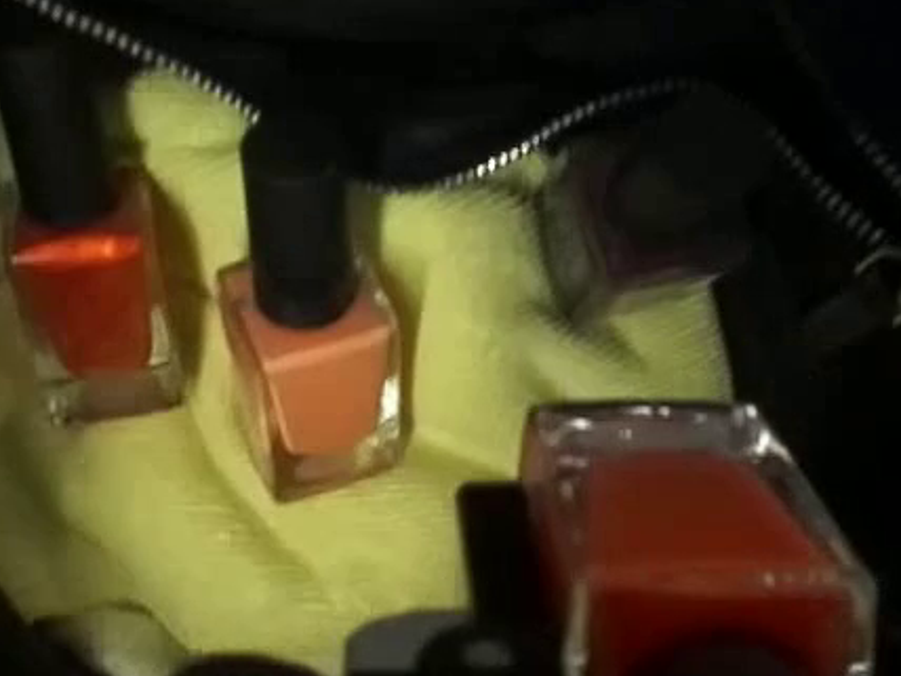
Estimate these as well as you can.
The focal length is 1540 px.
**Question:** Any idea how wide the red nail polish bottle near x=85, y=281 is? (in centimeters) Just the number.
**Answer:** 2.6

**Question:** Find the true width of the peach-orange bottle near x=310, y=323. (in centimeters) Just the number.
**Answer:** 2.8

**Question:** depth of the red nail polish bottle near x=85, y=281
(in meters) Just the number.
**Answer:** 0.274

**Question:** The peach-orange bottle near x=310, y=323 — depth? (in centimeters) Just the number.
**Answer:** 26.3

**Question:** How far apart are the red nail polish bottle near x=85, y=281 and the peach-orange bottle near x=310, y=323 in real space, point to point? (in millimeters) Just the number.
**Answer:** 43

